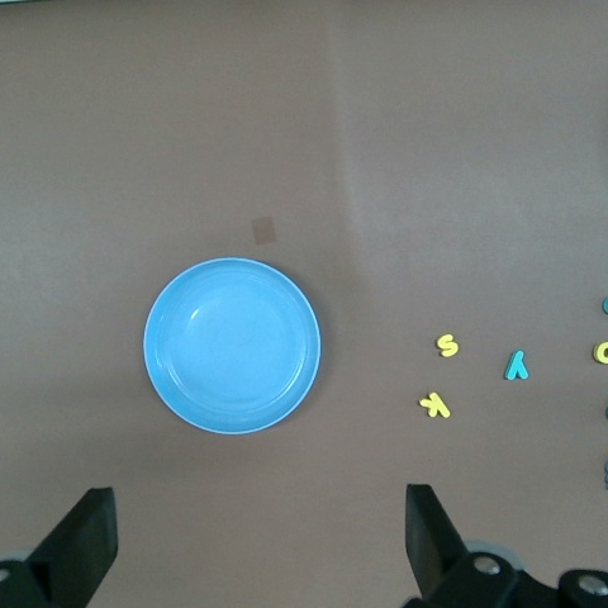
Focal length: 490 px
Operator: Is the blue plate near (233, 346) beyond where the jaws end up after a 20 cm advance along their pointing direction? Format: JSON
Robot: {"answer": true}
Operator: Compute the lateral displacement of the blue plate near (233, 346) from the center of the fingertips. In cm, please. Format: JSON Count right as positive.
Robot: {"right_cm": -6.0}
